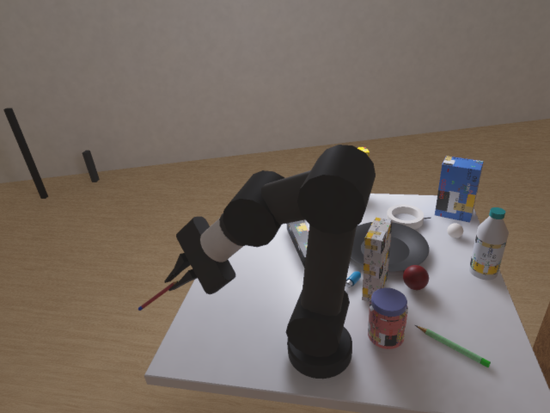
(1) does the camera sit more than 500 mm from pixel x=406, y=206
(yes/no)
Solution: Yes.
(2) I need to know which is nearer the camera, the jar at x=388, y=317 or the box at x=458, y=188.
Solution: jar
(3) How long would a straight line from the box at x=458, y=188 to pixel x=441, y=192 be, in millimetres? Leave out the unit.
Solution: 48
